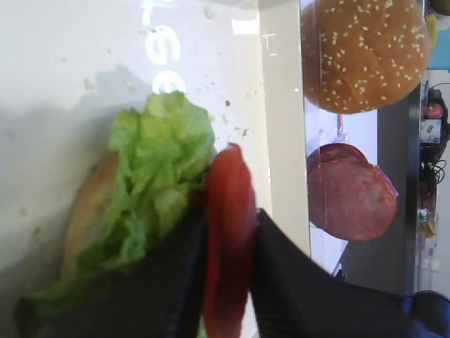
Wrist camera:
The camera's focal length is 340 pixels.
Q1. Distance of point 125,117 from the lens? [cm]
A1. approximately 10.9 cm

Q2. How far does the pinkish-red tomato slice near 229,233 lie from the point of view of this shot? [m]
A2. approximately 0.098 m

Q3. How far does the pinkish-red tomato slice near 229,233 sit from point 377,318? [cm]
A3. approximately 4.8 cm

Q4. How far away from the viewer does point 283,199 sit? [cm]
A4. approximately 24.3 cm

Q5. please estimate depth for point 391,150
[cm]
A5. approximately 119.9 cm

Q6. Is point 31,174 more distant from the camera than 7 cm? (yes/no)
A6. yes

